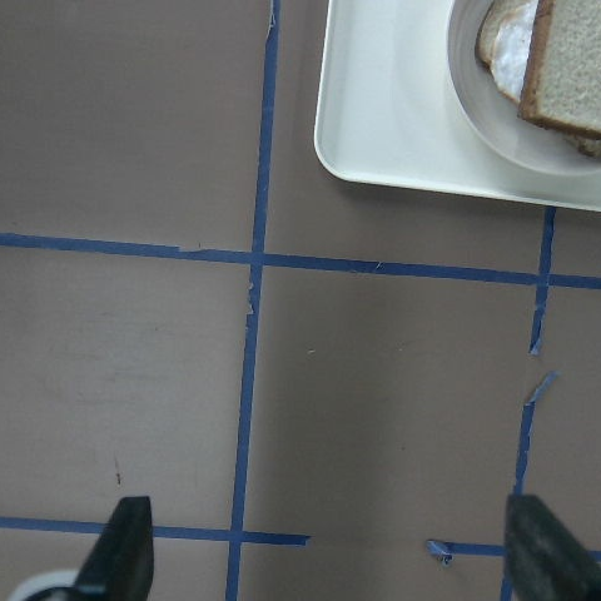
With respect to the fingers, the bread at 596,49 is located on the right.
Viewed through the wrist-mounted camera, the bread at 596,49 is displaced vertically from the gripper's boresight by 0.215 meters up.
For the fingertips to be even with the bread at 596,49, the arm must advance 0.301 meters.
